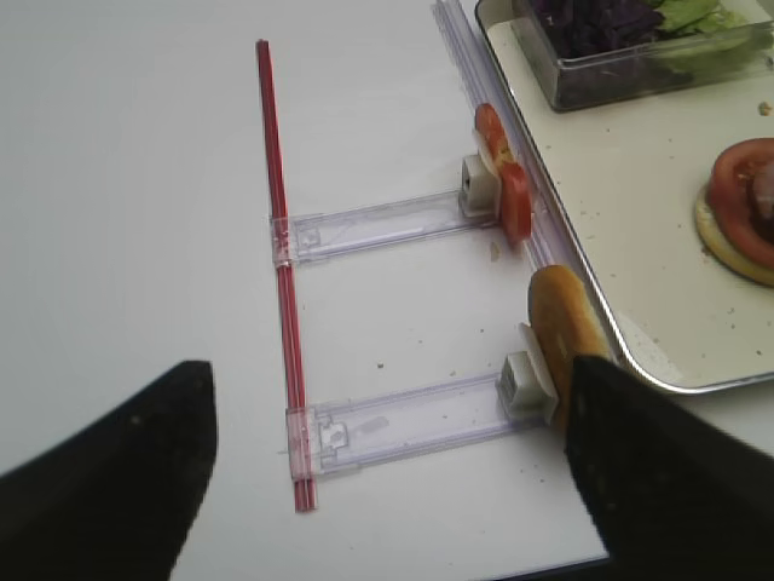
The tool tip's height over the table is 0.211 meters.
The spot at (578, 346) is 0.087 meters above the table.
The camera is 0.327 meters above the table.
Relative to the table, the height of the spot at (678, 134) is 0.000 meters.
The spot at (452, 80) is 0.000 meters above the table.
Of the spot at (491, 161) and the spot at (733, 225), the spot at (491, 161) is higher.
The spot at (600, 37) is 0.021 meters above the table.
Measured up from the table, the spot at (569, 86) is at 0.026 meters.
